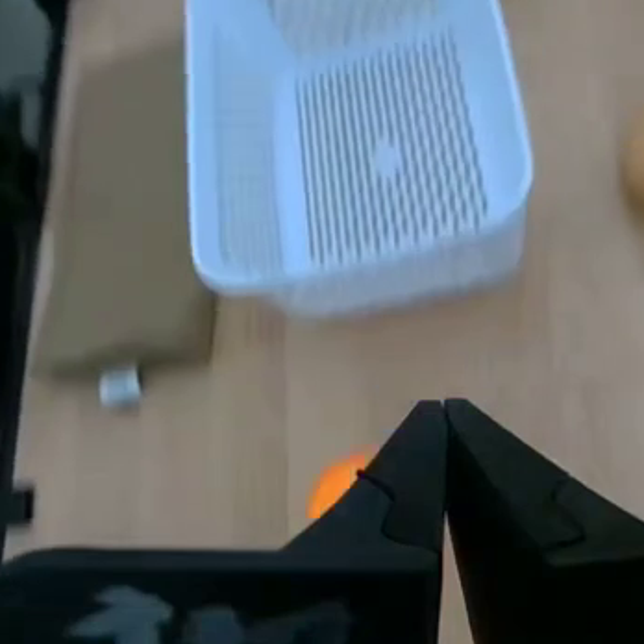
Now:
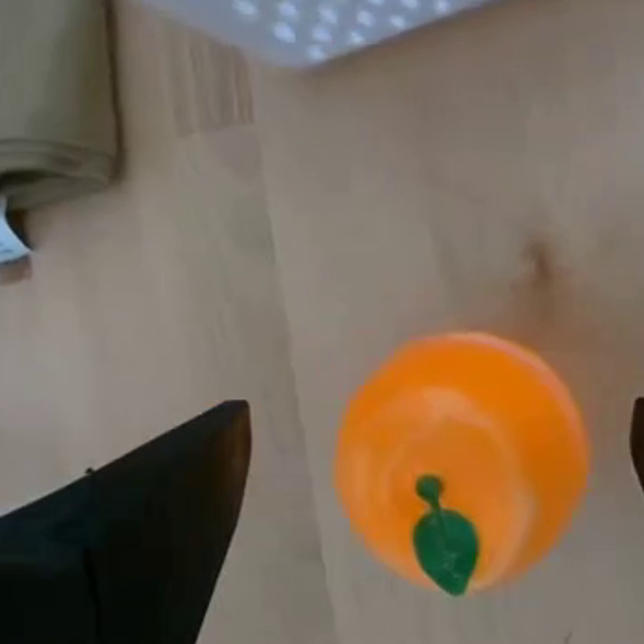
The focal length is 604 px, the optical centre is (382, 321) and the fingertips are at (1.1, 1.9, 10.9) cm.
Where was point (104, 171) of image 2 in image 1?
[201, 357]
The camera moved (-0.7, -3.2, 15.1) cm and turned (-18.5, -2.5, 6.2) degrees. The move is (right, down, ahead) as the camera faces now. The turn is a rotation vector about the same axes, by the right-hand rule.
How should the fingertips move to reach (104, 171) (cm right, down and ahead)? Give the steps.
Same point in image 1: (201, 357)
Lens distortion: small
Without the rotation = (201, 357) rotated by (18.5, 2.5, -6.2) degrees = (219, 178)
Parallax in x = 219 - 104 = 115 px
Pixels from centre = 219 - 382 = -163 px
Depth = (focal length * move right - pixels from centre * move ahead) / parallax = (604 * (-0.7) - (-163) * 15.1) / 115 = (-422.8 - (-2461.3)) / 115 = 2038.5 / 115 = 17.7 cm
Right of the camera = (x - centre x) * depth / focal length = (104 - 382) * 17.7 / 604 = -8.1 cm
Down from the camera = (y - centre y) * depth / focal length = (171 - 321) * 17.7 / 604 = -4.4 cm
From the fingertips = (right, down, depth) - fingertips = (-8.1, -4.4, 17.7) - (1.1, 1.9, 10.9) = (-9.2, -6.3, 6.8) cm
If I closed now, would that point be between the fingertips? no
